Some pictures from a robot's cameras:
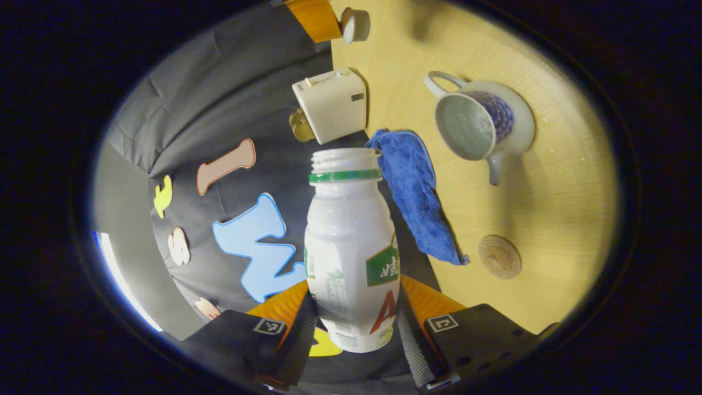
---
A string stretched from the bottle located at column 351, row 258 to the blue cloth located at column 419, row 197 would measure 34 cm.
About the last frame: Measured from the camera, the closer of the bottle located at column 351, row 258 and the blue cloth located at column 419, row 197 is the bottle.
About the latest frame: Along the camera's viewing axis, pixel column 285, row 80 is 39 cm out.
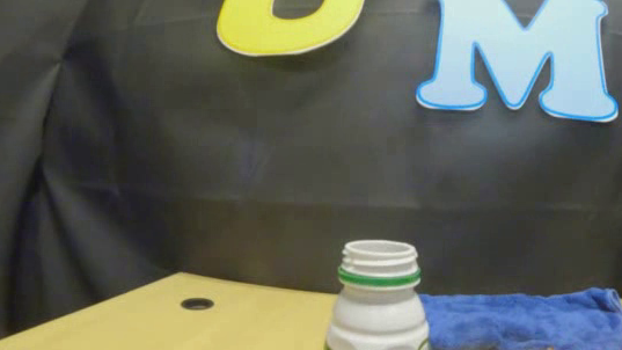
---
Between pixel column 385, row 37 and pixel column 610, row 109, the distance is 42 cm.
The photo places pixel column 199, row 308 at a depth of 56 cm.
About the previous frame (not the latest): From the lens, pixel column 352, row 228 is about 8 cm away.
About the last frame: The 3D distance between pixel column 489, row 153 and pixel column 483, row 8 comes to 30 cm.
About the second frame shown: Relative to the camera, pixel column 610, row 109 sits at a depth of 46 cm.
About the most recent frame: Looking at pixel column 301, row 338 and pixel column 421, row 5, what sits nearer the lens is pixel column 301, row 338.
